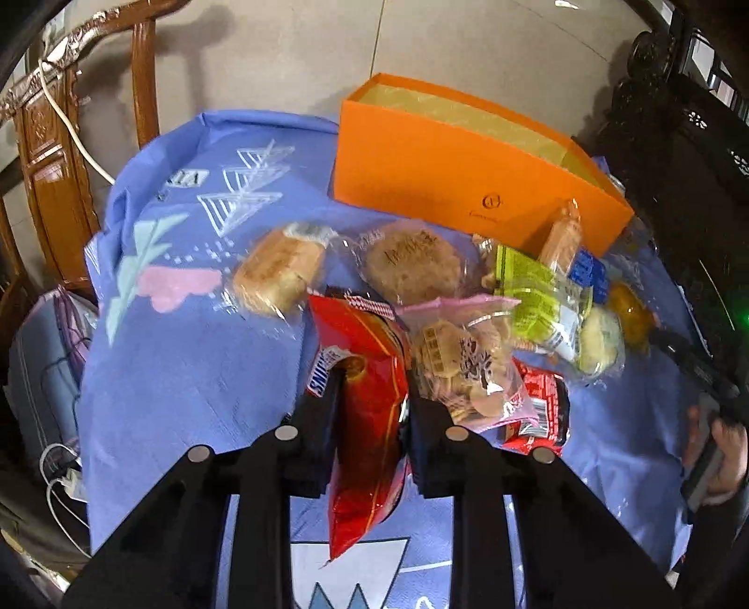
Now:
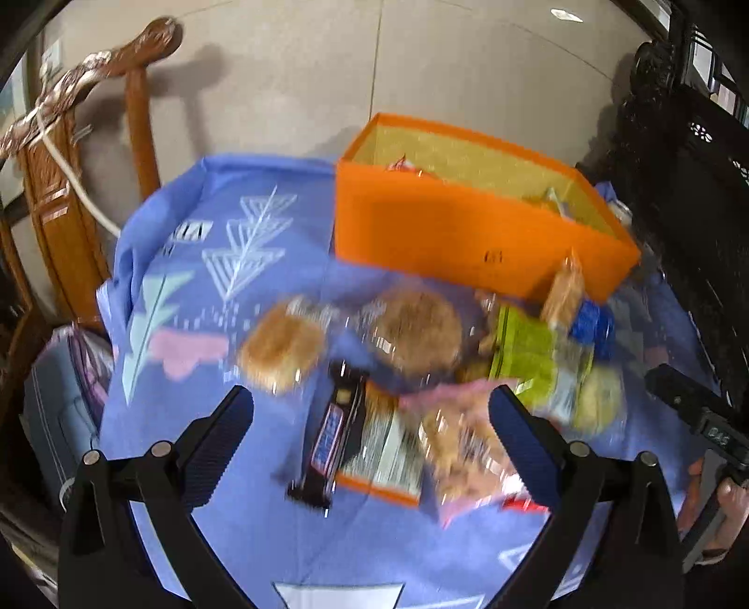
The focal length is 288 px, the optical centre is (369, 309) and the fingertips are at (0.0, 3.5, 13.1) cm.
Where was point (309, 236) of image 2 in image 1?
[307, 182]
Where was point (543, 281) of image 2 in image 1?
[541, 228]
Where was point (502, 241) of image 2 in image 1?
[501, 186]
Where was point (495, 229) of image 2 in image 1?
[494, 173]
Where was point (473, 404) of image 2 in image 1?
[474, 316]
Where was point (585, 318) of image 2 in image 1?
[581, 267]
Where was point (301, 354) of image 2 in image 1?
[299, 272]
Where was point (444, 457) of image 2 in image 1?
[445, 374]
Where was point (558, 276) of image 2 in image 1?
[556, 223]
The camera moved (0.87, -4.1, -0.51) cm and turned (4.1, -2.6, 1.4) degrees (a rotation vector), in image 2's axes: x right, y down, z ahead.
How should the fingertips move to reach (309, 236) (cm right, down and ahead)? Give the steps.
Match in image 1: (307, 182)
Lens distortion: too large to triangulate
Depth: about 33.4 cm
Right of the camera: about -7.3 cm
Down from the camera: about -8.7 cm
From the fingertips = (right, down, depth) - fingertips = (-7.3, -8.7, 33.4) - (0.0, 3.5, 13.1) = (-7.3, -12.2, 20.3) cm
Between the fingers? no
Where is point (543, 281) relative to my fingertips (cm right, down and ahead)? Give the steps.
Match in image 1: (541, 228)
Lens distortion: too large to triangulate
Depth: about 26.8 cm
Right of the camera: about 18.7 cm
Down from the camera: about -3.0 cm
From the fingertips = (right, down, depth) - fingertips = (18.7, -3.0, 26.8) - (0.0, 3.5, 13.1) = (18.7, -6.5, 13.7) cm
Between the fingers? no
